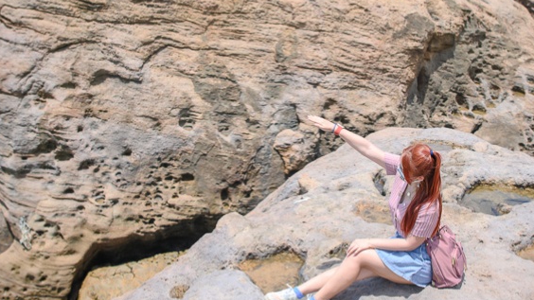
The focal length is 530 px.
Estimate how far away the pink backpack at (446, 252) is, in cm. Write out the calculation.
Opposite edges: (442, 224), (451, 287)
Real size ≈ 39.0 cm
Size in the image = sqrt((451 - 442)^2 + (287 - 224)^2) = 64 px
Depth = focal length * real size / size in the image = 530 * 39.0 / 64 = 323.0 cm
